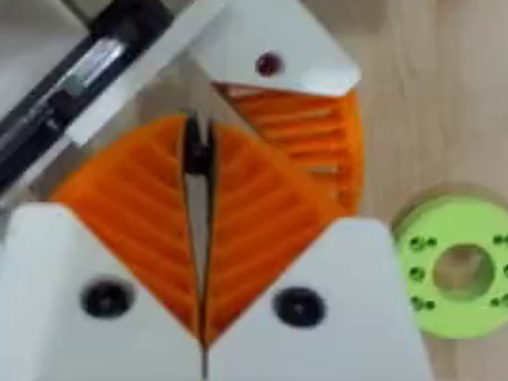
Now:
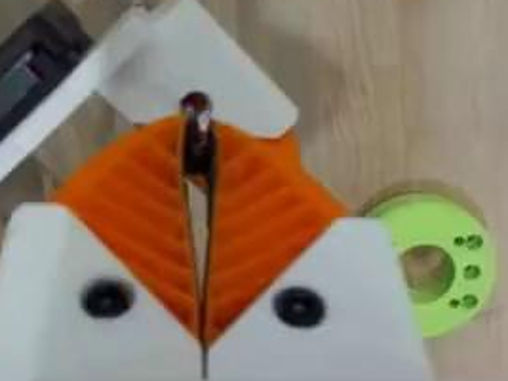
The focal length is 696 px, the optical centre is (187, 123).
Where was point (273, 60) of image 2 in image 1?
hidden
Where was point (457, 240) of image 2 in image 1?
[496, 240]
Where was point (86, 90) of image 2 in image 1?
[177, 47]
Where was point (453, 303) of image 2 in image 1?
[493, 304]
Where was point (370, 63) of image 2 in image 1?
[408, 68]
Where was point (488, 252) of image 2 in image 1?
out of view
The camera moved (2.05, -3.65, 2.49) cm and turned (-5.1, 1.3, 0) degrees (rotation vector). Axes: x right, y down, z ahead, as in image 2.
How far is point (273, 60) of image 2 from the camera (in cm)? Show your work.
Match in image 1: hidden, so can't triangulate
Estimated depth ≈ 39.0 cm
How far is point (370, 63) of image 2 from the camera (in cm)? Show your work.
Match in image 1: (408, 68)
Lens distortion: small
Corrected for the turn = (408, 68) rotated by (5.1, -1.3, 0) degrees = (393, 6)
Disparity in y = 6 − 63 = -57 px
Pixels from centre = 6 − 123 = -117 px
Depth = (focal length × move down − pixels from centre × move ahead) ÷ disparity = (696 × (-3.65) − (-117) × 2.49) ÷ (-57) = (-2540.4 − (-291.33)) ÷ (-57) = -2249.07 ÷ (-57) = 39.5 cm
